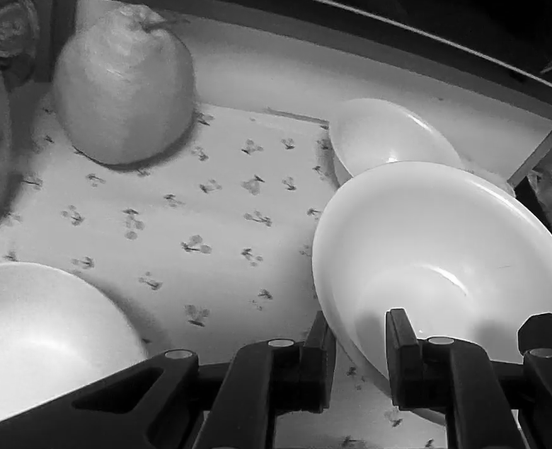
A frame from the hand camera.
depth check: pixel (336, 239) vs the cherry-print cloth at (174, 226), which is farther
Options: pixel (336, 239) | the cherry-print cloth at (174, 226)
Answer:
the cherry-print cloth at (174, 226)
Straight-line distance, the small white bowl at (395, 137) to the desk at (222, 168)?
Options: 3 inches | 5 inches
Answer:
5 inches
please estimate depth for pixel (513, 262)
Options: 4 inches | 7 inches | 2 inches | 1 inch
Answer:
7 inches
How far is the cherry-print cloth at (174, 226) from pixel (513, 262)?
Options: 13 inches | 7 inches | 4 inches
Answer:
7 inches
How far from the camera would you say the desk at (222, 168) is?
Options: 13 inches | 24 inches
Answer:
13 inches
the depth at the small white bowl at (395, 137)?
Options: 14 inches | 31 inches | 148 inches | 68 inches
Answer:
14 inches
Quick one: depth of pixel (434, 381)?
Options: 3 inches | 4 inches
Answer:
4 inches
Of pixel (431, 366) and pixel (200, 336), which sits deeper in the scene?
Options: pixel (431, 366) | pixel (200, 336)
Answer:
pixel (200, 336)
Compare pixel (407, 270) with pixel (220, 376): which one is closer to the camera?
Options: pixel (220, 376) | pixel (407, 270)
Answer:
pixel (220, 376)
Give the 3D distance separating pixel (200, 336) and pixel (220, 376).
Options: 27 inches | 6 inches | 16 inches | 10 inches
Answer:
6 inches
